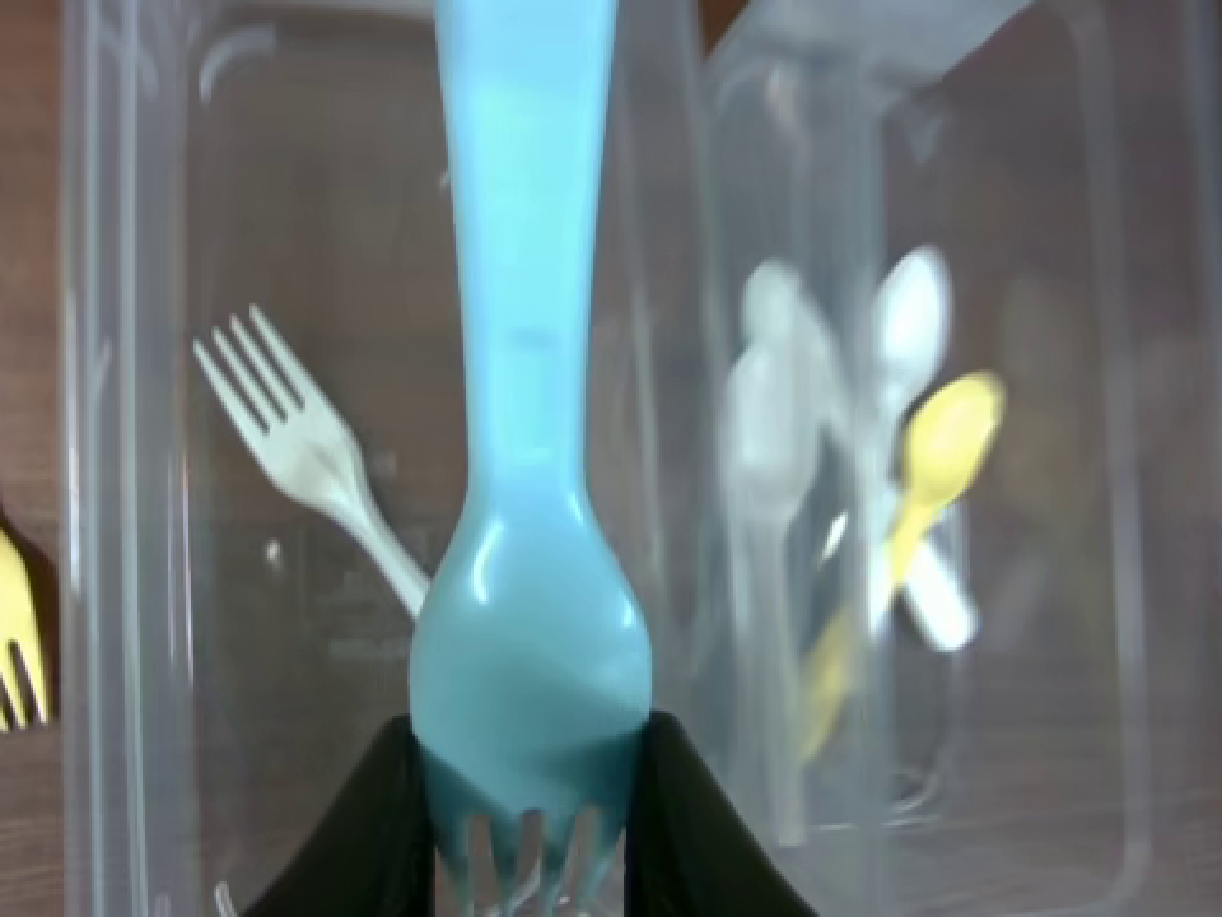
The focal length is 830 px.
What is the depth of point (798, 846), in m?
0.281
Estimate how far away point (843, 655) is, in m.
0.283
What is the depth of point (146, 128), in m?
0.251
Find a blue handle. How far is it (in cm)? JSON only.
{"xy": [525, 49], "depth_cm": 8.3}
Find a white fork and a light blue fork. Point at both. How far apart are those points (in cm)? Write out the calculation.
White fork: at (294, 431), depth: about 24.5 cm
Light blue fork: at (530, 658), depth: about 8.4 cm
Difference across the image: about 7.7 cm
Depth difference = 24.5 - 8.4 = 16.1 cm
Straight-line distance = sqrt(difference across the image^2 + depth difference^2) = sqrt(7.7^2 + 16.1^2) = 17.8 cm
